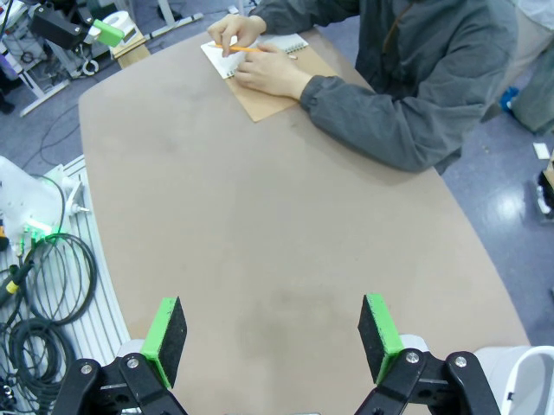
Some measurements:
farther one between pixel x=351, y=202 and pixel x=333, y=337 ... pixel x=351, y=202
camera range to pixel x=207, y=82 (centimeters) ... 61.3
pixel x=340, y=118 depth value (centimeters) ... 49.9
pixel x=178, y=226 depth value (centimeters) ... 50.5
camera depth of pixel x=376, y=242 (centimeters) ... 47.9
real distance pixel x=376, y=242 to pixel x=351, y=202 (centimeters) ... 7.7
